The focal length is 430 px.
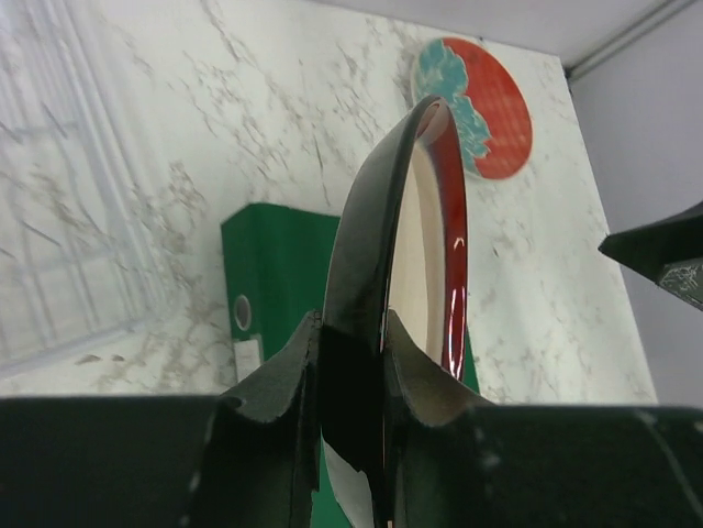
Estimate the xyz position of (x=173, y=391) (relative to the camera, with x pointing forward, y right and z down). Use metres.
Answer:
(0.367, -0.159, 0.108)

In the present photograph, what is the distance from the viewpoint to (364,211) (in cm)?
12.6

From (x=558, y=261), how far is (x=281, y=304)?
466 mm

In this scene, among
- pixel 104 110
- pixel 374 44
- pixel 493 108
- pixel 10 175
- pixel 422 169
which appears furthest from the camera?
pixel 493 108

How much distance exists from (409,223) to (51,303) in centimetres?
30.4

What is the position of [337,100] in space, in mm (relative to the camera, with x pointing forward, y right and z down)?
(518, -24, -198)

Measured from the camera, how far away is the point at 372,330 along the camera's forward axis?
0.362ft

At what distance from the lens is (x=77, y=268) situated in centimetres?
35.5

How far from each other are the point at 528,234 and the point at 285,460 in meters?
0.613

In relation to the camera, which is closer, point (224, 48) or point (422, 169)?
point (422, 169)

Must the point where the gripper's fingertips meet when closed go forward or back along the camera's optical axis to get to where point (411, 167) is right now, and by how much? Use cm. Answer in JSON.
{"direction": "forward", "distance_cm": 4.2}

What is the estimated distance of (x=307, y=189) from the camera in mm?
472

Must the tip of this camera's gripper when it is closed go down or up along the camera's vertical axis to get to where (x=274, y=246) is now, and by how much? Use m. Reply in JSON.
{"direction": "up", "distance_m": 0.033}

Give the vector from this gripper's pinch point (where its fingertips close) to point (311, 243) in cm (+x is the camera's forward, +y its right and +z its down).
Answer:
(23.7, -4.0, -3.8)

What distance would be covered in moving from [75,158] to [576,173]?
0.703 meters

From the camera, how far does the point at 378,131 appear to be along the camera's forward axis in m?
0.536

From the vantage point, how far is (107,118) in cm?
39.2

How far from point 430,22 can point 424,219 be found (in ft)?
1.665

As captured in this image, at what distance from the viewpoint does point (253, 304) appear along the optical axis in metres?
0.353

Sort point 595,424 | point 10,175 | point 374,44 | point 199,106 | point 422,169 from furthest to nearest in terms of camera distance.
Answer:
point 374,44, point 199,106, point 10,175, point 422,169, point 595,424

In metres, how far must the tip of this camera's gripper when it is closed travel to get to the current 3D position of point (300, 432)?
0.062

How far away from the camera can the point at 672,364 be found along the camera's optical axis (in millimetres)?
715

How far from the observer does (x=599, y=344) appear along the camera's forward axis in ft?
2.112

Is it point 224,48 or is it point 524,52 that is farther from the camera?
point 524,52

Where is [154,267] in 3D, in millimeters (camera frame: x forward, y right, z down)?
(383, -182, 3)

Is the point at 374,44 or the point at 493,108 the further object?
the point at 493,108

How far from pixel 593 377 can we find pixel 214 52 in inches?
25.73
